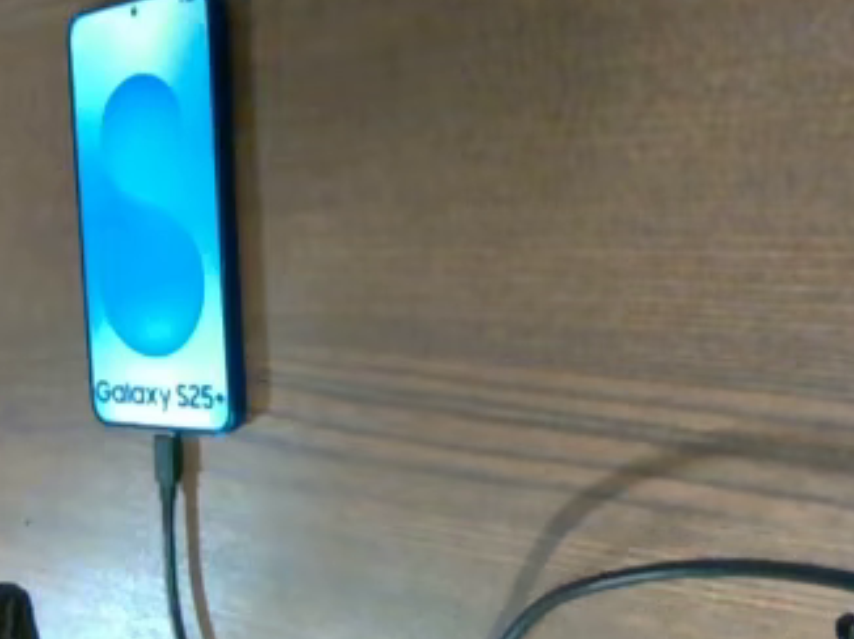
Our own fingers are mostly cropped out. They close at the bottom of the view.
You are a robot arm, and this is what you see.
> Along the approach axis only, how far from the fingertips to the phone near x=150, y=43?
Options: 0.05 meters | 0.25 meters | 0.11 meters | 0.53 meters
0.25 meters
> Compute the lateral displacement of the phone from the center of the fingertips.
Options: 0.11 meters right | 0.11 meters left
0.11 meters left
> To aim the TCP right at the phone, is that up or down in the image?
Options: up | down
up
